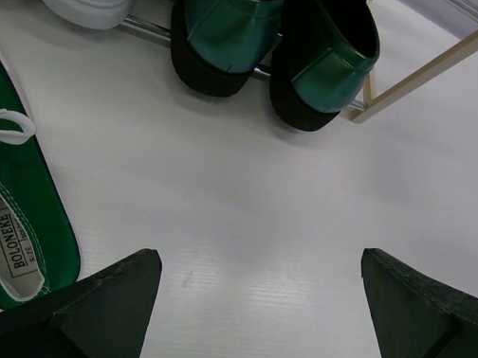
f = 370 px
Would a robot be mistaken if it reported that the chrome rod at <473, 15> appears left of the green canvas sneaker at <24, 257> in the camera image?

Yes

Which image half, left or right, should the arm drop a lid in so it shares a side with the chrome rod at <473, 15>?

Right

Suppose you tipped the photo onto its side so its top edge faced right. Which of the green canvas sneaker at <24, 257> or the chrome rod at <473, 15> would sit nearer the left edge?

The green canvas sneaker

